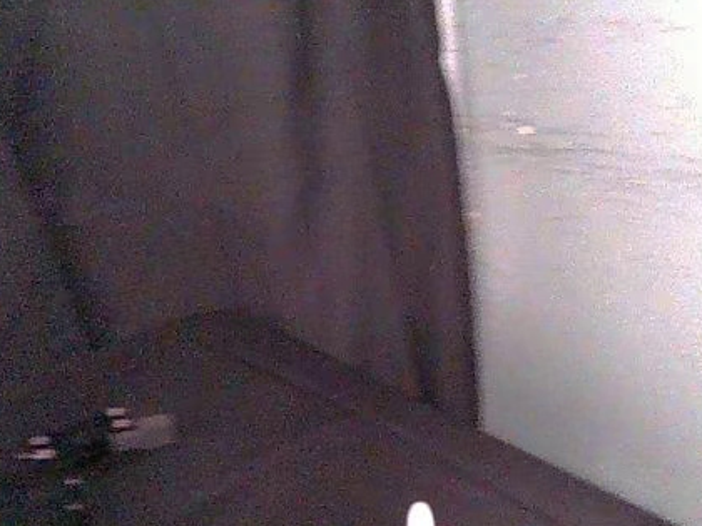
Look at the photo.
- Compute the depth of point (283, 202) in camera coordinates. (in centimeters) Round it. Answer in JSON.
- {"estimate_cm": 84}
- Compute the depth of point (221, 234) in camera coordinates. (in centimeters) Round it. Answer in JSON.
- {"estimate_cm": 83}
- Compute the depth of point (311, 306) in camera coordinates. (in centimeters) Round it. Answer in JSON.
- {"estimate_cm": 89}
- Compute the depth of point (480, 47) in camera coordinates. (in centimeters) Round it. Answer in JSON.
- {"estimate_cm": 79}
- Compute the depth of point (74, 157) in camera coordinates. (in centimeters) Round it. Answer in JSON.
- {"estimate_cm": 73}
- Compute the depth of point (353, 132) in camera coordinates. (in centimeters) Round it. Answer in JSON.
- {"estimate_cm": 83}
